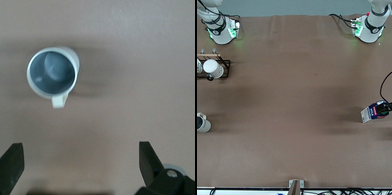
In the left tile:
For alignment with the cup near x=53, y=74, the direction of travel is left.
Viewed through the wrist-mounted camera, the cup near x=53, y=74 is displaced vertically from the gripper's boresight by 3 centimeters up.
